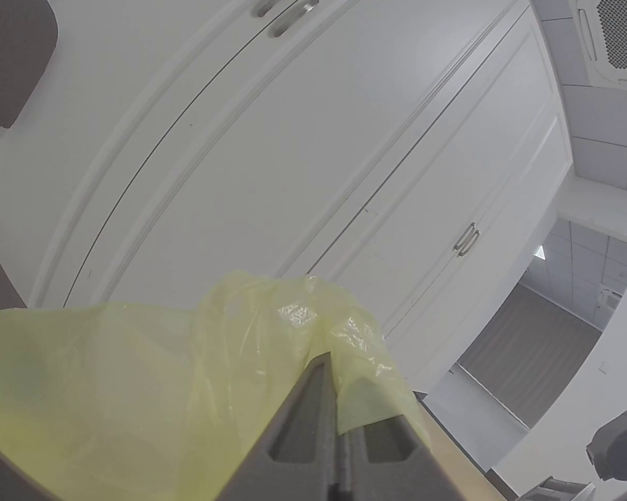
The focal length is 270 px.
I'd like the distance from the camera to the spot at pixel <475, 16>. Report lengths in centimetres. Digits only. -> 45.9
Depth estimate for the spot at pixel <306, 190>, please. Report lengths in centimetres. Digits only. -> 52.8
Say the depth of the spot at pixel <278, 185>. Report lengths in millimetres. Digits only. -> 504
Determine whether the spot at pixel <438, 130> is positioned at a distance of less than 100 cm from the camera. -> yes
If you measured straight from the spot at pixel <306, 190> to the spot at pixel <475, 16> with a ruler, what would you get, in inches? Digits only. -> 25.1
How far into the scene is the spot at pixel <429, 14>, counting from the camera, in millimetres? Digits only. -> 431
